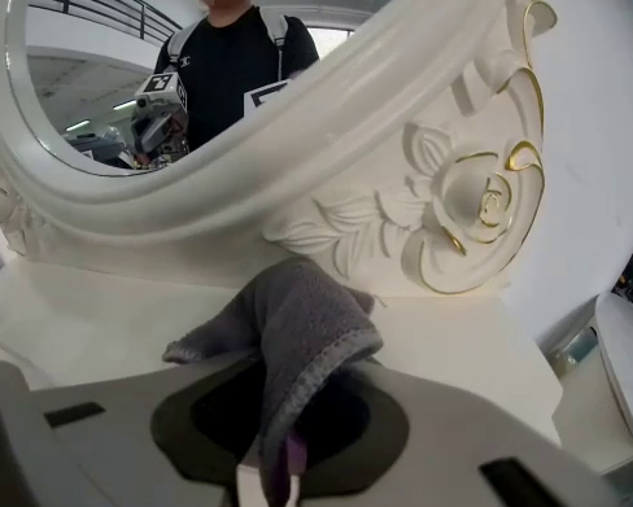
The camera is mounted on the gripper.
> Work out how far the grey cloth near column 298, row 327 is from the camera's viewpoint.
0.082 meters
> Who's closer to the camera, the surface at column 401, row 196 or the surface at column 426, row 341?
The surface at column 401, row 196
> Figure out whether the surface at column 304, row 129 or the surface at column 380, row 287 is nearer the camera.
The surface at column 304, row 129
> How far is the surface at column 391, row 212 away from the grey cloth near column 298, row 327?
0.088 meters
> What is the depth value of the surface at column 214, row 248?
0.126 meters
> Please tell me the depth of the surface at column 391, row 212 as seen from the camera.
0.121 meters
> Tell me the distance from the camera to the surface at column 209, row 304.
0.139 meters
